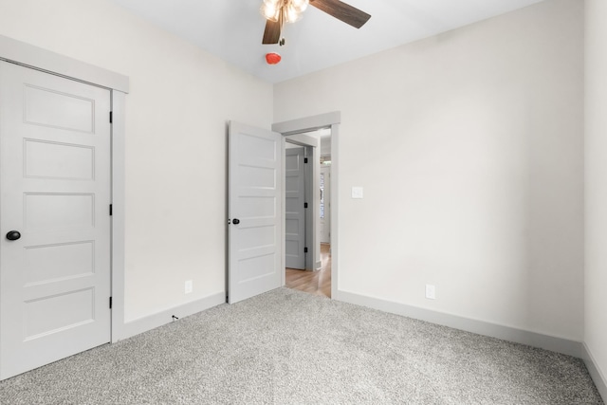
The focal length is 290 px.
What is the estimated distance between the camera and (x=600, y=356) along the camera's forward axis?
5.59ft

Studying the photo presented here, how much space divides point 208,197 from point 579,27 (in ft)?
11.0

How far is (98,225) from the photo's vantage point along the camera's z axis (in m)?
2.19

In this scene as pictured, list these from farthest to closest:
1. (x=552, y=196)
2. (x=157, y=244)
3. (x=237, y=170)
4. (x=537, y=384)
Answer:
(x=237, y=170), (x=157, y=244), (x=552, y=196), (x=537, y=384)

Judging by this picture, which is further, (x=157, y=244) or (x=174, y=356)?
(x=157, y=244)

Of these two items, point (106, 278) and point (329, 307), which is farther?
point (329, 307)

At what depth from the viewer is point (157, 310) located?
8.43ft

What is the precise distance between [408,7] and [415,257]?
2.14 m

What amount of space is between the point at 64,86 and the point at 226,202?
1.64 meters

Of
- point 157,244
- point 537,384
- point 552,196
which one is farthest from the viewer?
point 157,244

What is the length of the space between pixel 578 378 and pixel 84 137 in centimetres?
370

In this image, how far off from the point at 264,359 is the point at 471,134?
2441mm

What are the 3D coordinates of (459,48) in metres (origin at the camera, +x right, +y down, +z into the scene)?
(1.37, -1.35, 2.54)

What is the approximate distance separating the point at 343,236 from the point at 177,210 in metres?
1.72

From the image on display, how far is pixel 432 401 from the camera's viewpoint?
5.25ft

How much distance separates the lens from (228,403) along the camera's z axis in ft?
5.18

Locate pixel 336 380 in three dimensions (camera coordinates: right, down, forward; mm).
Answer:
(202, 1100, 1781)

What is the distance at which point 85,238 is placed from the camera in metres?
2.13

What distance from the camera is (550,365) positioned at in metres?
1.96

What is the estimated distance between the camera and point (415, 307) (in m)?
2.74

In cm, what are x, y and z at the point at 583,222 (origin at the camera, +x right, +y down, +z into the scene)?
(200, 14, 206)

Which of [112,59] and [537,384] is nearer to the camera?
[537,384]

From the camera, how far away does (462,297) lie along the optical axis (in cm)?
252
